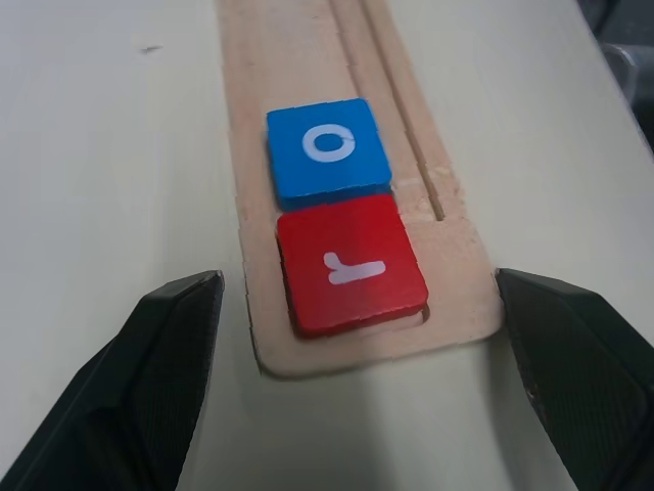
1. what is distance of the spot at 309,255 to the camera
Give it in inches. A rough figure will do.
about 4 inches
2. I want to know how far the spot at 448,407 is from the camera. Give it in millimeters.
about 93 millimeters
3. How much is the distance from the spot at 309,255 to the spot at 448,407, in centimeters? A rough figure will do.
about 5 centimeters
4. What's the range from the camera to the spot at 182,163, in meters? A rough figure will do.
about 0.12 meters
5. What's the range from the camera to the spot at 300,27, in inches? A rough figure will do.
about 6 inches
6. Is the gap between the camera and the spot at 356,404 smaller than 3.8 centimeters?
nope
